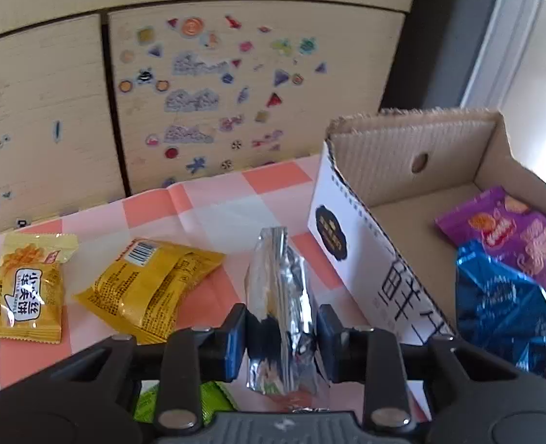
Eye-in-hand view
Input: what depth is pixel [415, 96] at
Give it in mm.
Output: 405 millimetres
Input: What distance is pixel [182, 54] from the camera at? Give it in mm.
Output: 236 millimetres
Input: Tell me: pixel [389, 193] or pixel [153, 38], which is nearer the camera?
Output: pixel [153, 38]
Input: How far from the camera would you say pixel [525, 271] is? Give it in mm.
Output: 199 millimetres
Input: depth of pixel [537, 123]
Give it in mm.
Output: 334 millimetres
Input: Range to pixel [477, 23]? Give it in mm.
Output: 292 millimetres
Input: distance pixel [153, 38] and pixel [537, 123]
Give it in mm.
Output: 415 millimetres
